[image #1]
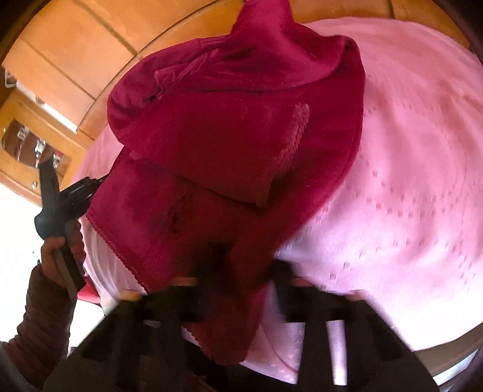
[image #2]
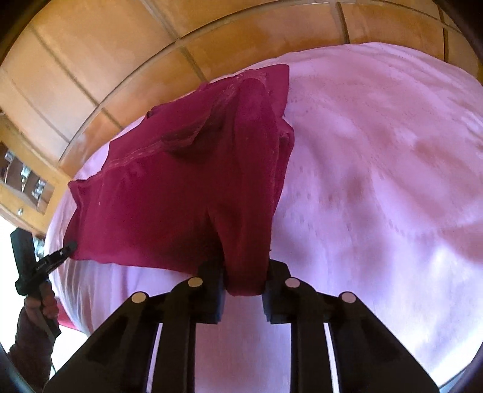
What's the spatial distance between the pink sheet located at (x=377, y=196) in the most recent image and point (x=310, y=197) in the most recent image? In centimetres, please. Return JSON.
{"value_cm": 5.7}

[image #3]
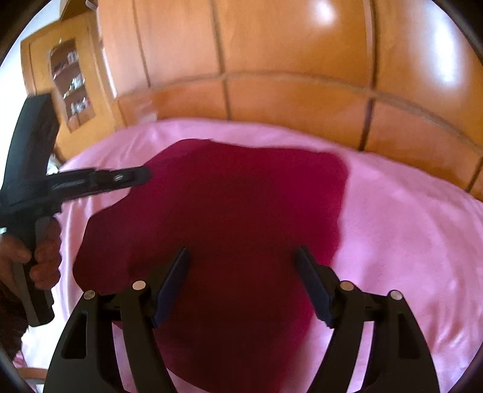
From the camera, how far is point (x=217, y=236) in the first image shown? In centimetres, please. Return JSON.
{"value_cm": 12.7}

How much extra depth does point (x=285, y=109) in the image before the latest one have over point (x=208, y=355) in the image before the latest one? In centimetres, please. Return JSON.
{"value_cm": 9.1}

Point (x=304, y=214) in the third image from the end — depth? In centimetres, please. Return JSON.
{"value_cm": 11.1}

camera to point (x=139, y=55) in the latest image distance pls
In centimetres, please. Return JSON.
{"value_cm": 49.5}

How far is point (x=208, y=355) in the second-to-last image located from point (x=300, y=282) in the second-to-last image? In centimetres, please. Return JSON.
{"value_cm": 11.5}

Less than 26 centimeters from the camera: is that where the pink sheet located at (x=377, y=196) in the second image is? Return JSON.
{"value": true}

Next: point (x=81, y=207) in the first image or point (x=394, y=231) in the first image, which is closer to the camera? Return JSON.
{"value": "point (x=394, y=231) in the first image"}

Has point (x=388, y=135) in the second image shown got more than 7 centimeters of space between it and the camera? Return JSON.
{"value": true}

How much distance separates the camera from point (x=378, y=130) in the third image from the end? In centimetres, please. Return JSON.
{"value_cm": 13.2}

